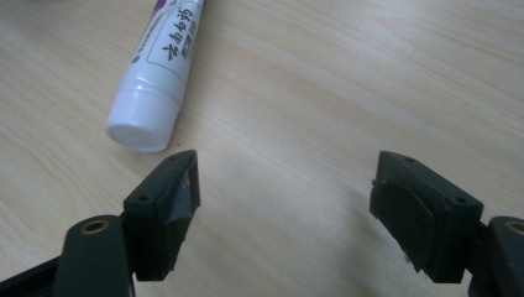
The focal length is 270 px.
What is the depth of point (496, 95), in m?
0.139
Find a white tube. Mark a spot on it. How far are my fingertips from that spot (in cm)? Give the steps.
Where the fingertips would meet: at (282, 164), depth ~ 11.2 cm
White tube: at (151, 86), depth ~ 11.6 cm
Ahead = object depth - fingertip depth = 11.6 - 11.2 = 0.4 cm
Right of the fingertips ~ -5.6 cm
Down from the fingertips ~ -3.3 cm
Distance = sqrt(ahead**2 + right**2 + down**2) = sqrt(0.4**2 + (-5.6)**2 + (-3.3)**2) = 6.5 cm
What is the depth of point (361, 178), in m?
0.124
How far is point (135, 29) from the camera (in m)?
0.175
